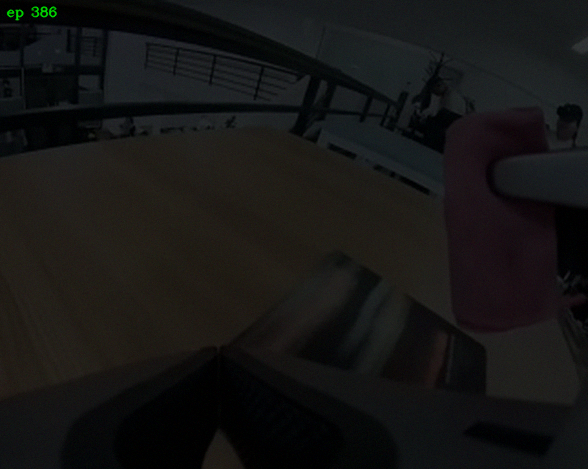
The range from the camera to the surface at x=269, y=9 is 444.7cm.
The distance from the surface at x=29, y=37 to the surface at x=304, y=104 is 599.6cm.
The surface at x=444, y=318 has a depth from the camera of 29.7cm.
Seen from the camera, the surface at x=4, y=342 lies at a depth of 10.1cm.
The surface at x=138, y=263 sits 20.1cm from the camera.
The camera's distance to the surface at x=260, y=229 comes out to 31.4cm.
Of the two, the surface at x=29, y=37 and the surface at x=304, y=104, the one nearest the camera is the surface at x=304, y=104.
